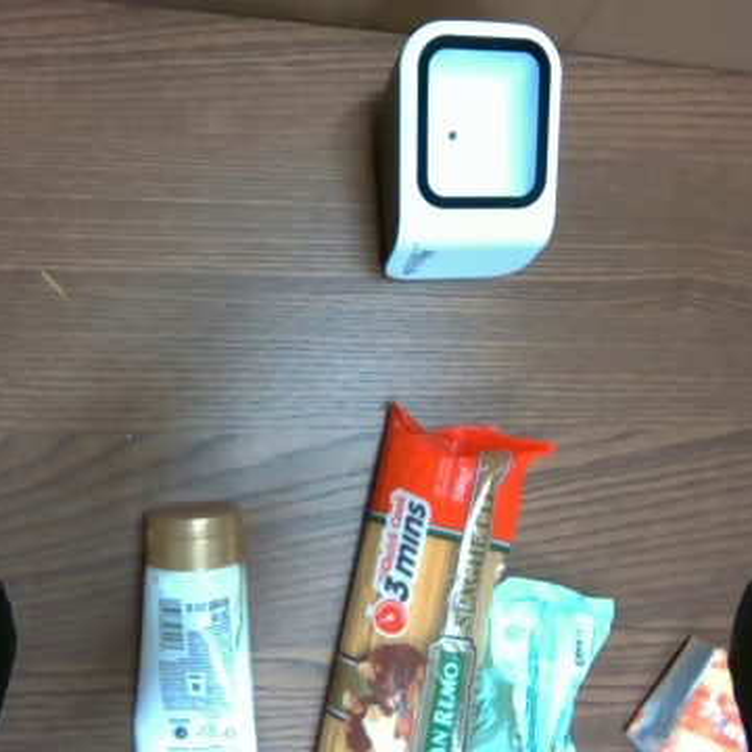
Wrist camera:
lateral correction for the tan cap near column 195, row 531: Left.
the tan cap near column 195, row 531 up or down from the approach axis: Down.
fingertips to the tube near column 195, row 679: 27.4 centimetres.
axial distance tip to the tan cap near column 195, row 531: 19.7 centimetres.
